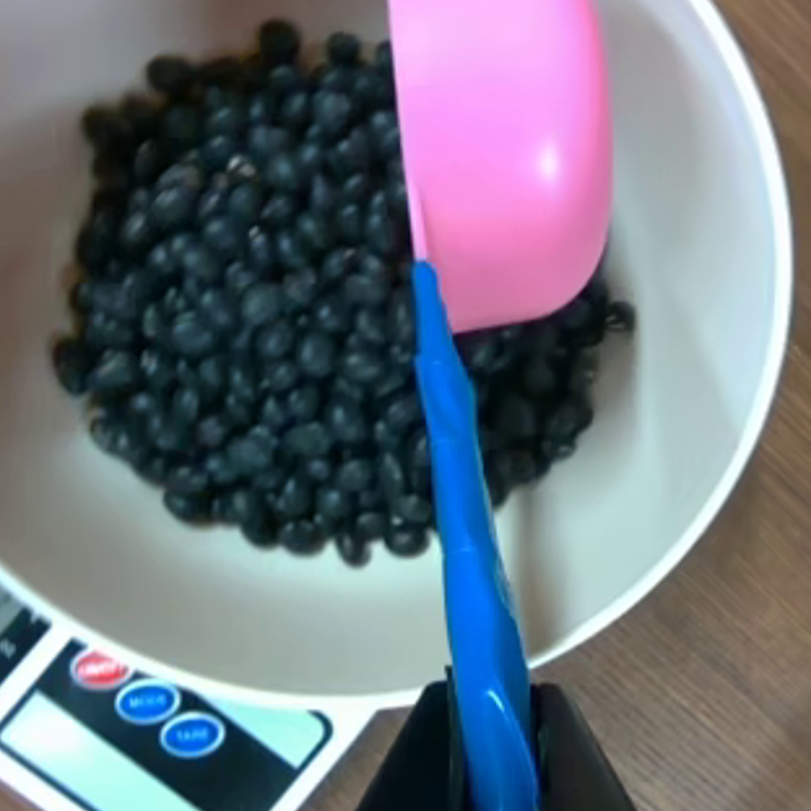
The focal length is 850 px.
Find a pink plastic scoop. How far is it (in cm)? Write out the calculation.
Position in the image: (500, 68)
Opposite edges: (404, 143), (608, 123)
Apparent size = sqrt((608 - 404)^2 + (143 - 123)^2) = 205 px
Real size ≈ 3.1 cm
Depth = focal length * real size / apparent size = 850 * 3.1 / 205 = 12.9 cm
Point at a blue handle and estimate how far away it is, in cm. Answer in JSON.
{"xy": [489, 661], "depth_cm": 7.9}
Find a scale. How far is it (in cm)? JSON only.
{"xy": [172, 770], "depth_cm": 21.5}
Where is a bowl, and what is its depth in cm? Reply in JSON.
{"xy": [9, 37], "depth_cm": 15.6}
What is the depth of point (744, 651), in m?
0.274
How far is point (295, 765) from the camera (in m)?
0.220
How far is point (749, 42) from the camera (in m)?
0.286
